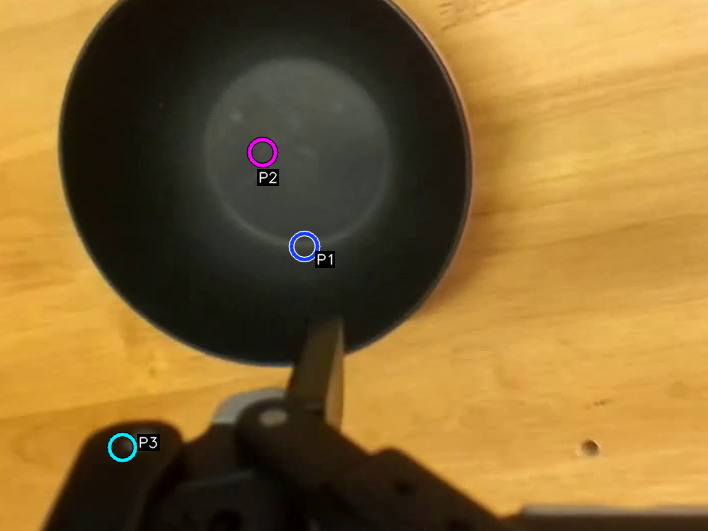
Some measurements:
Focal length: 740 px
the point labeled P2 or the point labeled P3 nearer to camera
The point labeled P3
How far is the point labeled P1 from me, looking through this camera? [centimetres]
About 39.6 cm
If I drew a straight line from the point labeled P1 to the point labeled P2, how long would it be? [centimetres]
About 5.4 cm
